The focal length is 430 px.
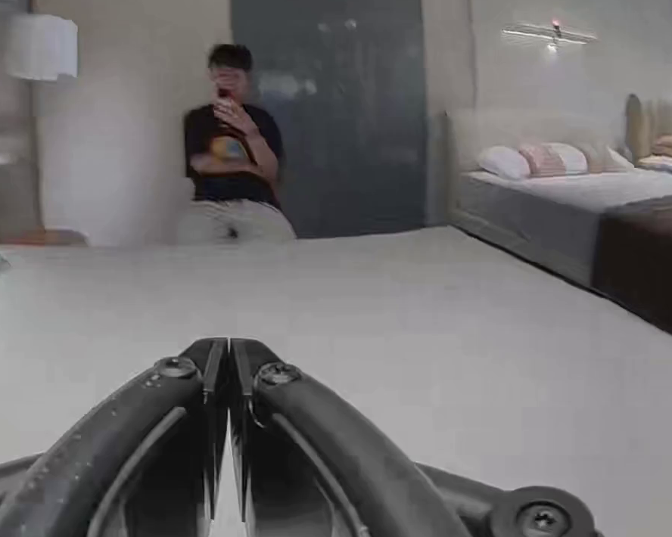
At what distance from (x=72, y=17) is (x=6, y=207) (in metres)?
1.341

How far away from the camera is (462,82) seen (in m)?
3.026

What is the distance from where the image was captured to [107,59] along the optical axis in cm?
221.6

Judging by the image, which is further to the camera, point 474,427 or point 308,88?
point 308,88

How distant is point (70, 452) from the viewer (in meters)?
0.061

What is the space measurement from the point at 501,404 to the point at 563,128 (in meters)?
3.334

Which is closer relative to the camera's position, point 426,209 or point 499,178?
point 499,178

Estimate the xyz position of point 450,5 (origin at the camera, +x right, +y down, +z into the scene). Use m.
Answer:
(0.970, -1.909, 2.804)

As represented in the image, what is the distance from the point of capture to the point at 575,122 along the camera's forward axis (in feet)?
10.659

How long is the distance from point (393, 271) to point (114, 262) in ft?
2.446

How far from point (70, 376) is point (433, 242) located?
1076 mm

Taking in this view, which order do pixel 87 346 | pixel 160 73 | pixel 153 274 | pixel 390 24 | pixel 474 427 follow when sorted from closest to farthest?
pixel 474 427 → pixel 87 346 → pixel 153 274 → pixel 160 73 → pixel 390 24

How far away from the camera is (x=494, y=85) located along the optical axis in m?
3.092

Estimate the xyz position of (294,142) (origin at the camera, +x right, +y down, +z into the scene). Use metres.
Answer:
(-0.266, -0.842, 2.791)

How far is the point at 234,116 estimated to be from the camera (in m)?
1.578

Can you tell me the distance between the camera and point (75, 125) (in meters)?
2.291

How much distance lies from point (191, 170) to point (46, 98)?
1477mm

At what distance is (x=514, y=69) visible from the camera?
10.190 feet

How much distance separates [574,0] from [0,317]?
4.552 meters

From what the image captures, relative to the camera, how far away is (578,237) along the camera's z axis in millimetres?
1959

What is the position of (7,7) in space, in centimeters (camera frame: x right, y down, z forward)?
(-185.8, -143.8, 161.8)

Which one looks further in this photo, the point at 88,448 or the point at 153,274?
the point at 153,274

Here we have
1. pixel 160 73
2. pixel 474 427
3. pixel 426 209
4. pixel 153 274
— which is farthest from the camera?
pixel 426 209
